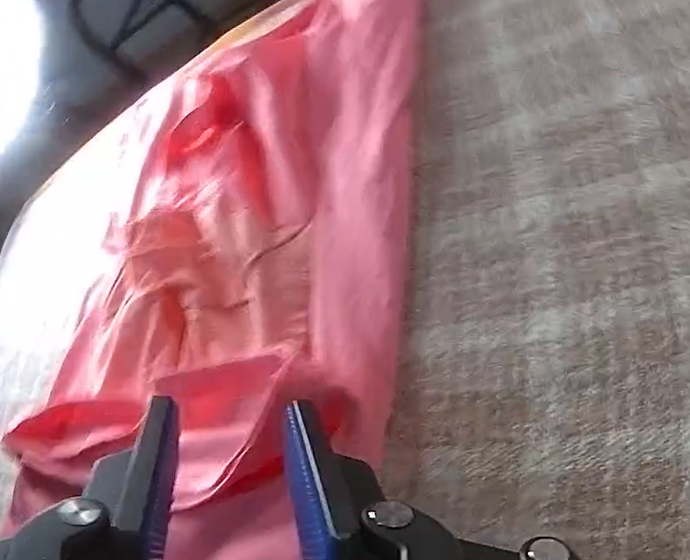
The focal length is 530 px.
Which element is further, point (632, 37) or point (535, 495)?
point (632, 37)

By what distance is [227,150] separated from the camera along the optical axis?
26.4 cm

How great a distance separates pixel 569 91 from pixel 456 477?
0.464 ft

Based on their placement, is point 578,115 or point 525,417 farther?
point 578,115

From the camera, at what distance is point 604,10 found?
0.18m

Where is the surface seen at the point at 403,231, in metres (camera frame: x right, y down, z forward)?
(0.022, -0.018, 0.198)

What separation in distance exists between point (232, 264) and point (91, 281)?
156mm

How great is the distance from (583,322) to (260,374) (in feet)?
0.34

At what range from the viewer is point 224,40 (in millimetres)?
393

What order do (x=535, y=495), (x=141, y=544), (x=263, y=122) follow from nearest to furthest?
1. (x=141, y=544)
2. (x=535, y=495)
3. (x=263, y=122)

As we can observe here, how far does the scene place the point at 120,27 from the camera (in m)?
1.00

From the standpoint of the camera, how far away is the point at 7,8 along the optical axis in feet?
1.33

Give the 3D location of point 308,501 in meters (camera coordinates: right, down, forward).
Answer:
(-0.005, 0.039, 0.089)

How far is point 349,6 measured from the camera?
11.05 inches

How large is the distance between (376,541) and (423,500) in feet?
0.26

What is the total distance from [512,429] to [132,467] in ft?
0.34

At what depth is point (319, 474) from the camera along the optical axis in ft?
0.31

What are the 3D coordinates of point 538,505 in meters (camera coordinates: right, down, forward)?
(0.056, 0.060, 0.131)

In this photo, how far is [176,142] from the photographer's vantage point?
29.9 centimetres

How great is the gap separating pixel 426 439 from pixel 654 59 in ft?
0.52

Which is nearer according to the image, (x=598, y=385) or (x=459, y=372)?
(x=598, y=385)

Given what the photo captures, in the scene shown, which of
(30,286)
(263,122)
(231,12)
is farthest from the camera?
(231,12)

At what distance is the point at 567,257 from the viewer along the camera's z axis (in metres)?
0.16
